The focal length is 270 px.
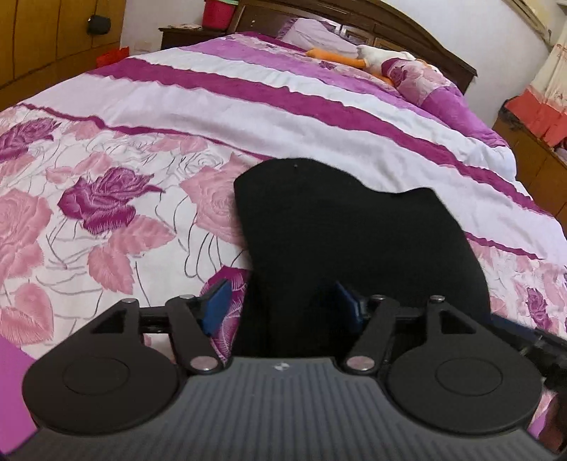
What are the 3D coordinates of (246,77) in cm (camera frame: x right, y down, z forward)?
(-9.4, -36.5, 59.2)

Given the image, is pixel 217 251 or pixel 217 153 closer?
pixel 217 251

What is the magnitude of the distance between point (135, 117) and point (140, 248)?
23.3 centimetres

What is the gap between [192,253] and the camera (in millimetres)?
177

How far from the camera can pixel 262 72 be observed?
0.673m

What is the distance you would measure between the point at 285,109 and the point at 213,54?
23.58 inches

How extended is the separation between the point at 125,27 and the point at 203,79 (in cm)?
216.6

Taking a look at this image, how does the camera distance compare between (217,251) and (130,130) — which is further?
(130,130)

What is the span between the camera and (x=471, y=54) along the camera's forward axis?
1456 mm

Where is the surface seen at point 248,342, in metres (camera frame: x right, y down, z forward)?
(-0.019, 0.064, 0.133)

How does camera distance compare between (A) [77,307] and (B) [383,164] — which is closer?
(A) [77,307]

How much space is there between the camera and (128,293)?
14.3cm

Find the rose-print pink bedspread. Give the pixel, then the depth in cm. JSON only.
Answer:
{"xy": [106, 219], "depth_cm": 17.4}

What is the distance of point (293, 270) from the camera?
151mm

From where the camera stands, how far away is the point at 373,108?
63.5cm

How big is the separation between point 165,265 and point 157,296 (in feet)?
0.079

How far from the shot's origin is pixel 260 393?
0.050 metres

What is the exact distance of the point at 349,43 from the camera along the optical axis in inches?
57.71
